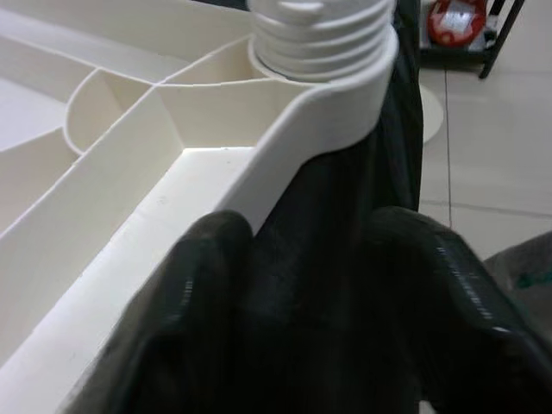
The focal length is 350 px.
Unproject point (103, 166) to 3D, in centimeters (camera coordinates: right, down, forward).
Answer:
(-6.5, -1.5, 12.9)

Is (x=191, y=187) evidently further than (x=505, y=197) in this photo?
No

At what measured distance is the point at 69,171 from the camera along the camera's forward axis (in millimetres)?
124

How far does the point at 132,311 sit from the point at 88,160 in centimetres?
8.3

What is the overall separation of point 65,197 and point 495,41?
112.9cm

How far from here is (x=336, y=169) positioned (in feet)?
0.435

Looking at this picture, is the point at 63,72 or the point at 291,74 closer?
the point at 291,74

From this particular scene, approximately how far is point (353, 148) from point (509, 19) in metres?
1.047

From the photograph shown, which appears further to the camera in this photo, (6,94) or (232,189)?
(6,94)

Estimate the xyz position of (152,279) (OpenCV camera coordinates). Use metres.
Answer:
(-0.024, 0.013, 0.065)

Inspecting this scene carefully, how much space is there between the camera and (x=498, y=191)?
851 mm

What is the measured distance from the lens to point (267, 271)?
0.112 metres

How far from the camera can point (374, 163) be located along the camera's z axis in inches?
5.65

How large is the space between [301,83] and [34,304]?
120mm

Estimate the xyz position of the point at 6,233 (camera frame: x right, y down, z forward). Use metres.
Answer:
(-0.087, 0.008, 0.111)

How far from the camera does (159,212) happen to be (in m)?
0.146

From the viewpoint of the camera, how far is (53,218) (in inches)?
4.55

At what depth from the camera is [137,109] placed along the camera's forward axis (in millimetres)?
137

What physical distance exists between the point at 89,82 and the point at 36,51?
0.041 meters

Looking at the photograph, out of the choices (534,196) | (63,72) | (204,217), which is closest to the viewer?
(204,217)

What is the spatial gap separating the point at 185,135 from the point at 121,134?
0.100ft

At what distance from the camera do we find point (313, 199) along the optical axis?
0.124 m

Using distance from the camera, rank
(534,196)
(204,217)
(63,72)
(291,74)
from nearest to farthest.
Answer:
(204,217), (291,74), (63,72), (534,196)
